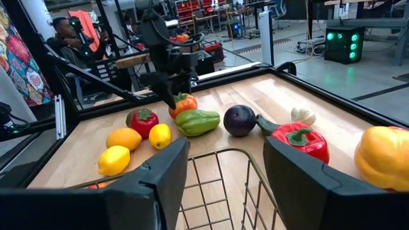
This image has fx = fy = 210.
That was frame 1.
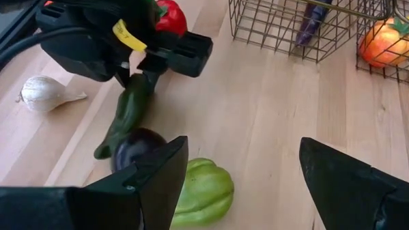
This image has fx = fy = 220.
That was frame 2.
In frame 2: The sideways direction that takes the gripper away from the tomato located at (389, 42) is left.
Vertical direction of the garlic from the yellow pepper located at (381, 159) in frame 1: up
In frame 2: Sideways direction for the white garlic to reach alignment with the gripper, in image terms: right.
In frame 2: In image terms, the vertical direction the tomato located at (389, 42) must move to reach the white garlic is down.
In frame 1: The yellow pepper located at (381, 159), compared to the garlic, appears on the right side in the image.
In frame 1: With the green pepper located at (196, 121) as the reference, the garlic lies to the right in the picture.
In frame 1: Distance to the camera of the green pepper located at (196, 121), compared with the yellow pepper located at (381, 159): farther.
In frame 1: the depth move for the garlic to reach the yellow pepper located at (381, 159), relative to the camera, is closer
